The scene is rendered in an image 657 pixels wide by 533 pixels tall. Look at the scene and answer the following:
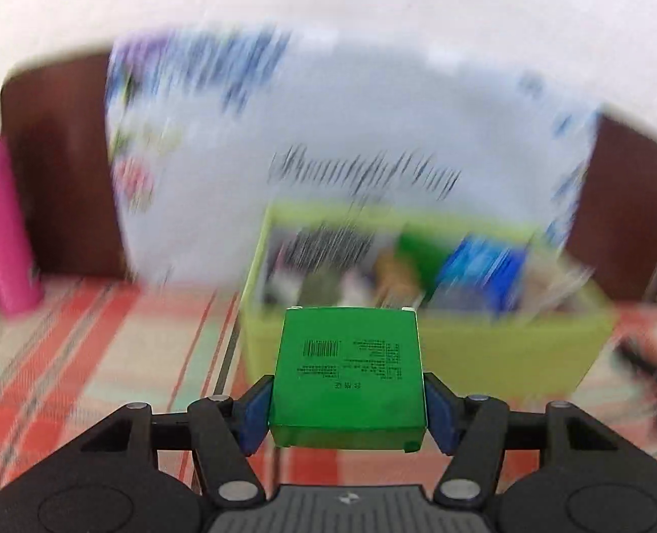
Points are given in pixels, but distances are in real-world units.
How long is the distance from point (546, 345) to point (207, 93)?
33.5cm

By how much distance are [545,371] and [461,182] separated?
0.620 feet

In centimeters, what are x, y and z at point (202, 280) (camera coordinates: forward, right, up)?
(38.2, -13.3, -1.4)

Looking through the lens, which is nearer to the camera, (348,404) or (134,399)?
(348,404)

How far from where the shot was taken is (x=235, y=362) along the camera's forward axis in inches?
11.40

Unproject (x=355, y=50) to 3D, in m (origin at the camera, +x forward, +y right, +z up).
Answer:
(0.278, 0.020, 0.181)

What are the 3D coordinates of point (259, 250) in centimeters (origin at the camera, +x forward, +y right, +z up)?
(27.4, -5.0, 1.2)

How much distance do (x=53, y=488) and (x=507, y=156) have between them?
0.387m

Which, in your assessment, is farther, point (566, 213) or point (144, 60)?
point (566, 213)

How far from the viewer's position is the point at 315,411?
122 millimetres

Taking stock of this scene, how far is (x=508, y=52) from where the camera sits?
29.3cm

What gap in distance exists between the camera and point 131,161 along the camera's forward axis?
12.15 inches

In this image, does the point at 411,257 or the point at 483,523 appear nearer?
the point at 483,523

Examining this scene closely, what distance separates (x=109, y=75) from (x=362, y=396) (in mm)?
341

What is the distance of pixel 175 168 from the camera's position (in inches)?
12.48

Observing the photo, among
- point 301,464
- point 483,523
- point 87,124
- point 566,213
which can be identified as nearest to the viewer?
point 483,523

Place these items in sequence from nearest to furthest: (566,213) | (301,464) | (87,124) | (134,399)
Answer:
1. (301,464)
2. (134,399)
3. (87,124)
4. (566,213)

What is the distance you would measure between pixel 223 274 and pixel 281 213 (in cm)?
9.3

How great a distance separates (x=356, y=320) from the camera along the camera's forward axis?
150mm

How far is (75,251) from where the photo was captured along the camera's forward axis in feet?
1.168

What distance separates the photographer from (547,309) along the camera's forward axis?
0.309 metres

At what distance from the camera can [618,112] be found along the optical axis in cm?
31.3

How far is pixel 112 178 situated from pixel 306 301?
0.231 metres
